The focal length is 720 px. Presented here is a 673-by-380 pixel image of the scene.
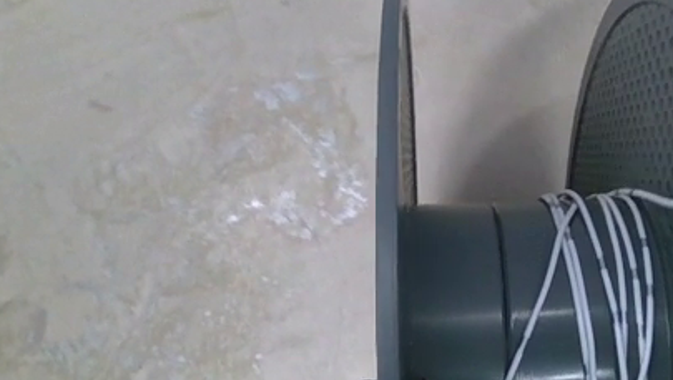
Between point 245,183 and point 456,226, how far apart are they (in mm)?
190

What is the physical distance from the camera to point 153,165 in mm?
359

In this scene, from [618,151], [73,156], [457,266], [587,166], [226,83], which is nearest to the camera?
[457,266]

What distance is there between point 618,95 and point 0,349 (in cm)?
32.6

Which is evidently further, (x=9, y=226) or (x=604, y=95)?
(x=9, y=226)

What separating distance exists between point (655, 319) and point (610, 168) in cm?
5.7

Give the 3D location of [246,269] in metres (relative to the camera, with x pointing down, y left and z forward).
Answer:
(0.038, 0.040, 0.339)

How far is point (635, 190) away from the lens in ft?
0.544

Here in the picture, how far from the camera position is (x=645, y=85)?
0.556 ft

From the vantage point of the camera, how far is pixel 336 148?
1.084 feet

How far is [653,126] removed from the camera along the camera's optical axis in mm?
164

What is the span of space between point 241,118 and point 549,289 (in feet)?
0.718

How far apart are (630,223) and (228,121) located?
226 mm

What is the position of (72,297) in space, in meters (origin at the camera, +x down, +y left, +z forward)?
(0.054, 0.128, 0.367)

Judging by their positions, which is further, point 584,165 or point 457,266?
point 584,165

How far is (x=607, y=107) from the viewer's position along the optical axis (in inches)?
7.74

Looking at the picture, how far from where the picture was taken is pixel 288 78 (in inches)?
13.43

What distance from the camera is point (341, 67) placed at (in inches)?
13.13

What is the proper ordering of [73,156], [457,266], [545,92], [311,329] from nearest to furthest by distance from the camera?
1. [457,266]
2. [545,92]
3. [311,329]
4. [73,156]

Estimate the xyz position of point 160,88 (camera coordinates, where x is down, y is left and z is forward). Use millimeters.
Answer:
(-47, 82, 362)

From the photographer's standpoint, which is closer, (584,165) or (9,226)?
(584,165)

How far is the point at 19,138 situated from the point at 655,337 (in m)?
0.332

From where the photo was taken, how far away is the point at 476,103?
0.312m
